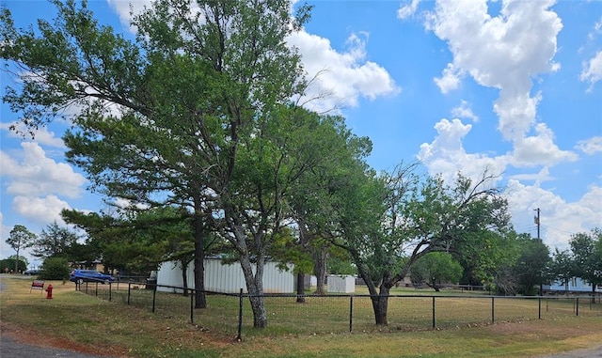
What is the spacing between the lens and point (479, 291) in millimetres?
61344

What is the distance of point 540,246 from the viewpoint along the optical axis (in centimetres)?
4856

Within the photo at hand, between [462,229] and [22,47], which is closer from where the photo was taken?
[22,47]

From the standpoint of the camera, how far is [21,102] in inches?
570

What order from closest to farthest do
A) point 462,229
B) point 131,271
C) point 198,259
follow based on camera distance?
point 462,229
point 198,259
point 131,271

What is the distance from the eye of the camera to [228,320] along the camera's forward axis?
16703 millimetres

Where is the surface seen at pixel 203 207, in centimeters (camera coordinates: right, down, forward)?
(-373, 108, 1902)

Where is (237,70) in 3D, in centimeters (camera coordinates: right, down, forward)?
(-176, -300, 1374)

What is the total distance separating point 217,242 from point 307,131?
12858 mm

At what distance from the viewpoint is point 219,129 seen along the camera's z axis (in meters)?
13.7

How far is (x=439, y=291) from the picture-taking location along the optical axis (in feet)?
194

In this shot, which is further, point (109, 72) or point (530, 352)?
point (109, 72)

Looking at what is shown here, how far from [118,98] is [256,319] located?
7937 millimetres

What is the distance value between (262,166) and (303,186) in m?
2.44

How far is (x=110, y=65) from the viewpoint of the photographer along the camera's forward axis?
1448cm

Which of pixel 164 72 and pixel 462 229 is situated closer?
pixel 164 72

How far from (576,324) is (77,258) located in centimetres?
4801

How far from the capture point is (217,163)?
47.0 feet

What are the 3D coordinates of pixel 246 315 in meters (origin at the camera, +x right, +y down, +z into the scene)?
(-2.06, 5.20, 18.92)

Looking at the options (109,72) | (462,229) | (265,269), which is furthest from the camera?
(265,269)

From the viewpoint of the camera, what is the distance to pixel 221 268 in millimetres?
37000

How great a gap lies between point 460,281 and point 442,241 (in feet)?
215

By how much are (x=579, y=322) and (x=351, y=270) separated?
39.6 ft
